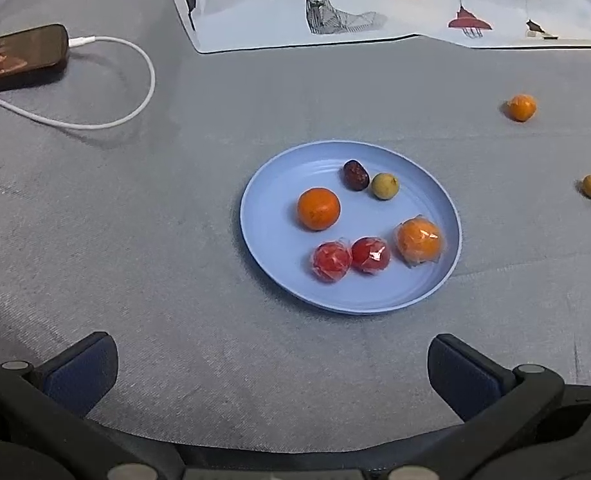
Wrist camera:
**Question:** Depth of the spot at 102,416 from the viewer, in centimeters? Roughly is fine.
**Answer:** 26

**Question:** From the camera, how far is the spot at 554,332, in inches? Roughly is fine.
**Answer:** 15

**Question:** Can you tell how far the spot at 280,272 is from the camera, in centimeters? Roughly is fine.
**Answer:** 40

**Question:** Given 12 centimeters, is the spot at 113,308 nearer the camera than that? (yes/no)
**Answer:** no

